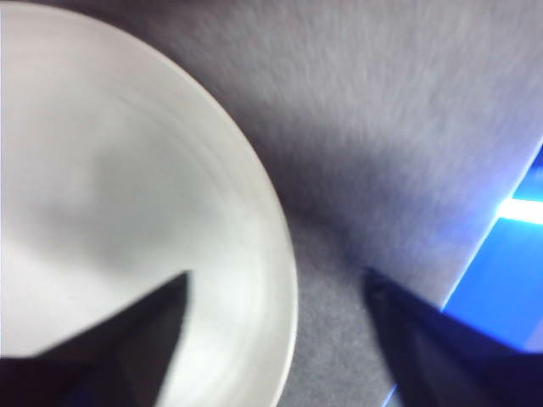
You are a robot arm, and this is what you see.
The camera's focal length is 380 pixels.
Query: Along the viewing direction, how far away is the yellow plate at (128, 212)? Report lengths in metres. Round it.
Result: 0.15 m.
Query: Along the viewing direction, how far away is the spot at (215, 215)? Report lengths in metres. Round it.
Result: 0.15 m.
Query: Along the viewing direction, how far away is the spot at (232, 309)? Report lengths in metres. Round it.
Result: 0.15 m.
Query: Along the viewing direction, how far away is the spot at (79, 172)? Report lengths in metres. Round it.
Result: 0.15 m.
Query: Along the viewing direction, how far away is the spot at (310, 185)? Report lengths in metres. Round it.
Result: 0.15 m.
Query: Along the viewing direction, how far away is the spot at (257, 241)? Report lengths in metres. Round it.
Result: 0.15 m.
